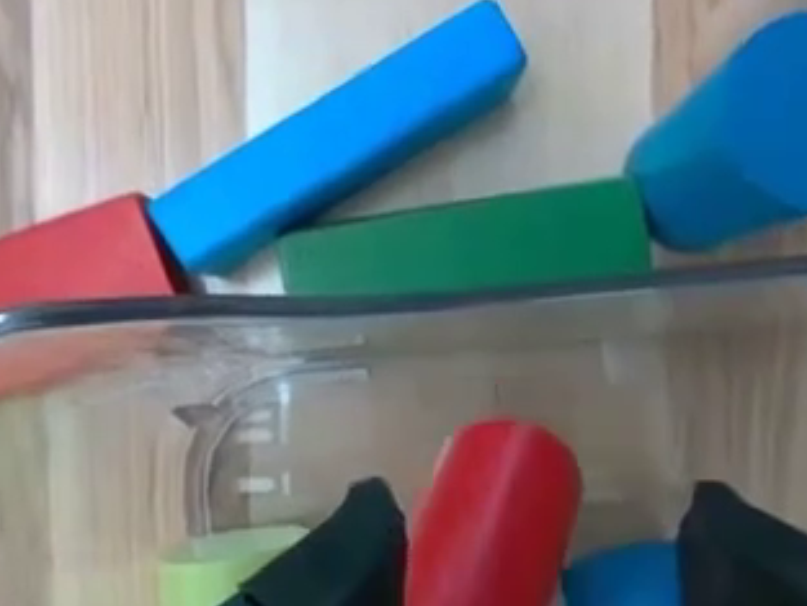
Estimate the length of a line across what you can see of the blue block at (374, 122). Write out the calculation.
Real span ~ 7.5 cm
Edges: (168, 249), (515, 36)
Apparent span = sqrt((515 - 168)**2 + (249 - 36)**2) = 407 px
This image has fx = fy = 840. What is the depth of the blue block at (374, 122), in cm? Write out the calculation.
Distance = focal length * real span / apparent span = 840 * 7.5 / 407 = 15.5 cm
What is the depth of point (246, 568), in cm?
14.9
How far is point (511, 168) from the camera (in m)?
0.181
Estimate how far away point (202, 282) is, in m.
0.167
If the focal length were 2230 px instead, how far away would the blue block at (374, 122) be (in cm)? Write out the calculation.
Distance = focal length * real span / apparent span = 2230 * 7.5 / 407 = 41.1 cm
